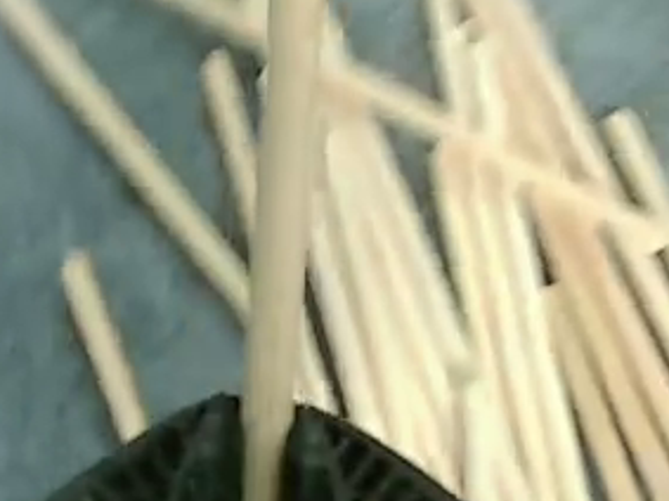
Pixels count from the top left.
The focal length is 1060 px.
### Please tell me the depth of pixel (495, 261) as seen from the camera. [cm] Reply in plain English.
About 21.3 centimetres.

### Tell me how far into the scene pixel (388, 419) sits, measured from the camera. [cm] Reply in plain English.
Around 20.4 centimetres.

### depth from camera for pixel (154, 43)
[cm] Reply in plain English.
Close to 23.7 centimetres.

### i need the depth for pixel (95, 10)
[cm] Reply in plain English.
24.0 centimetres from the camera.

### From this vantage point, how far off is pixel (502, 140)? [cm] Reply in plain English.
Estimated at 21.8 centimetres.

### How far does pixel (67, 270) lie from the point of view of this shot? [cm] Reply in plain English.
Maybe 22.3 centimetres.

